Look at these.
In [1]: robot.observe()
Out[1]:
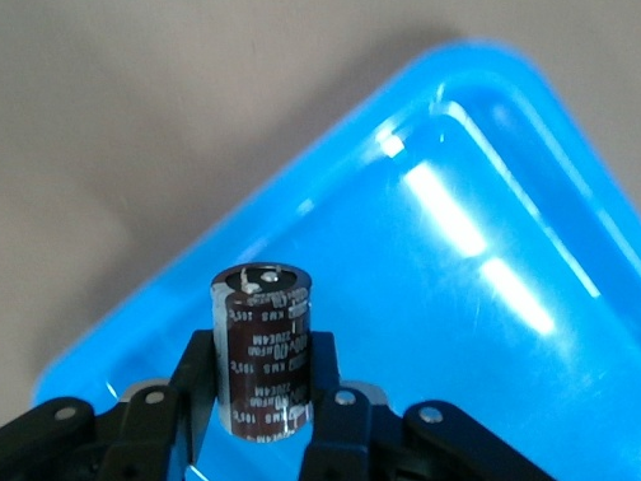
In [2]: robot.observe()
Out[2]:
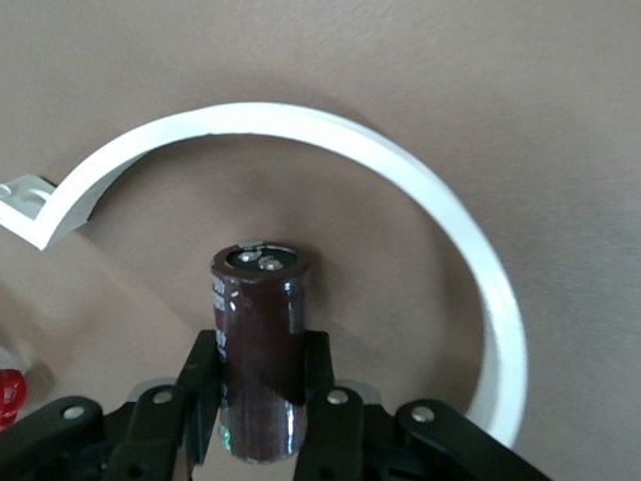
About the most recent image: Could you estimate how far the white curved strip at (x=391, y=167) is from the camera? ~0.133 m
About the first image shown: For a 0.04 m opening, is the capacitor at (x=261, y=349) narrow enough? yes
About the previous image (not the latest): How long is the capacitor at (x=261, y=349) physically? ~0.050 m
